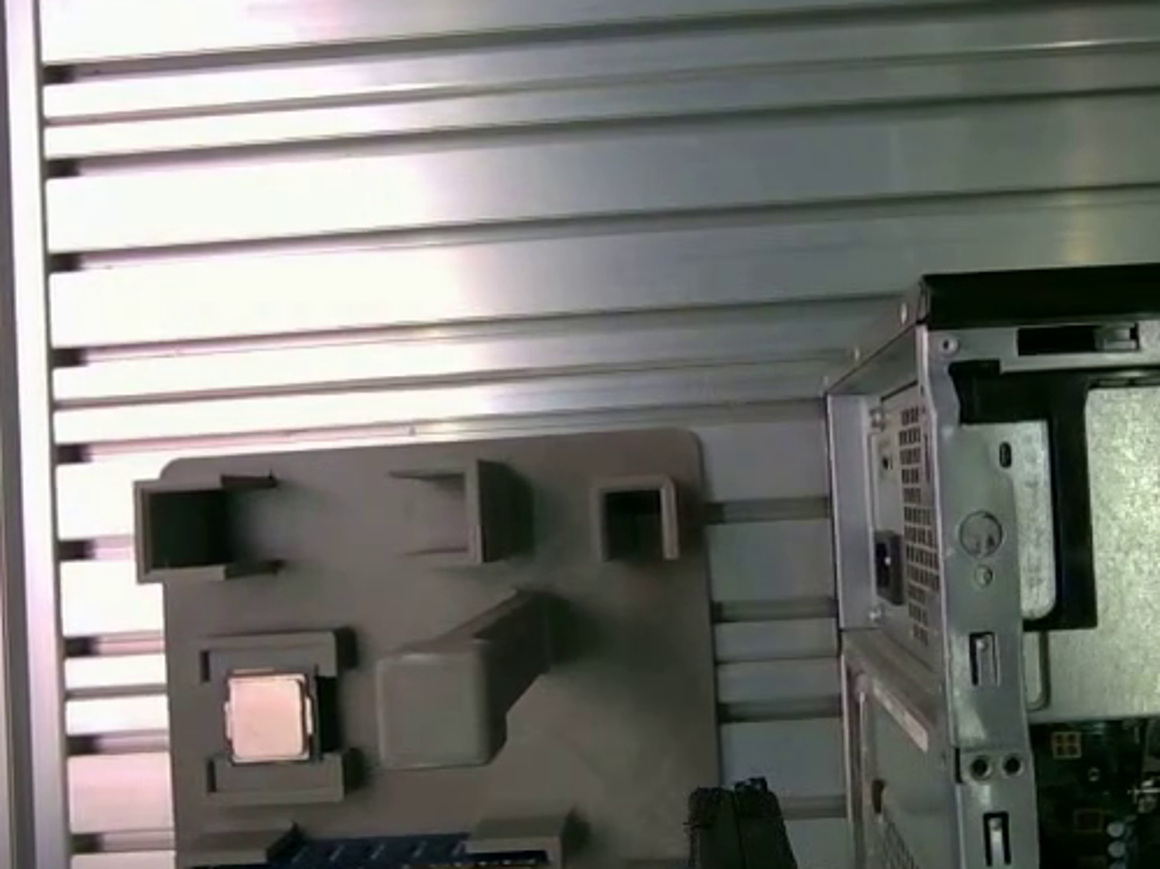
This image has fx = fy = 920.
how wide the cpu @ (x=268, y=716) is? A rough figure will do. The real-world width of the cpu @ (x=268, y=716) is close to 0.03 m.
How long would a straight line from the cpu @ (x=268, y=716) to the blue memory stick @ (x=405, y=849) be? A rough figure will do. The straight-line distance between the cpu @ (x=268, y=716) and the blue memory stick @ (x=405, y=849) is 0.07 m.
